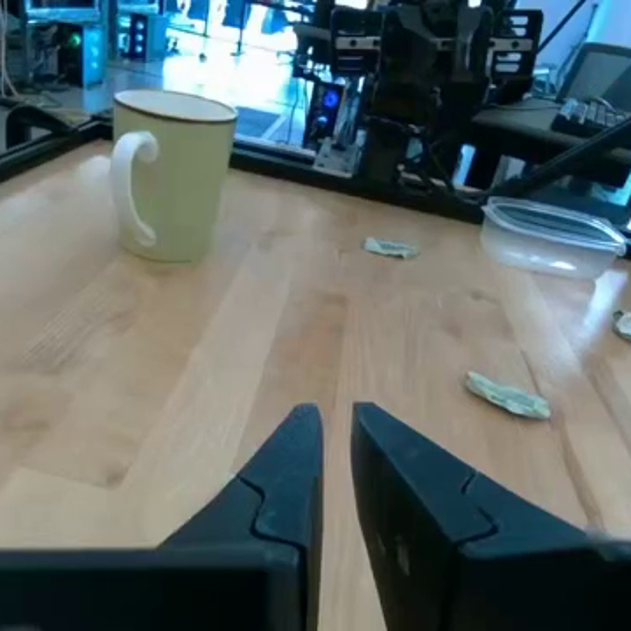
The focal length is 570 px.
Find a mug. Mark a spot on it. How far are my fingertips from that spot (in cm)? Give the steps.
Where the fingertips would meet: pixel (332, 420), depth ≈ 11.0 cm
Mug: pixel (176, 128), depth ≈ 40.0 cm
Forward = object depth - fingertip depth = 40.0 - 11.0 = 29.0 cm
Right of the fingertips ≈ -8.3 cm
Down from the fingertips ≈ -15.5 cm
Total distance = sqrt(forward^2 + right^2 + down^2) = sqrt(29.0^2 + (-8.3)^2 + (-15.5)^2) = 33.9 cm
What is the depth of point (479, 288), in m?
0.53
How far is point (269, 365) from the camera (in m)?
0.36
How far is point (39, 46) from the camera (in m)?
4.33
